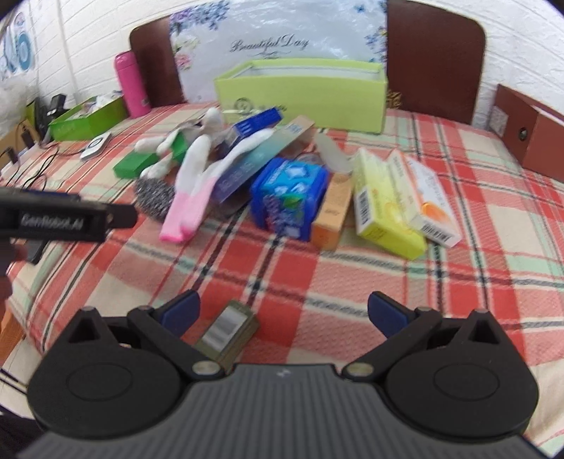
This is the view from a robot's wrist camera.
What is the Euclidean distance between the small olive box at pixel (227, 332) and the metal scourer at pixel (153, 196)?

0.180 meters.

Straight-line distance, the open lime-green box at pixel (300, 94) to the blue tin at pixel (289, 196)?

0.239 meters.

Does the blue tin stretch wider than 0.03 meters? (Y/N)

Y.

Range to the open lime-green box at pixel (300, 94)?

0.368 meters.

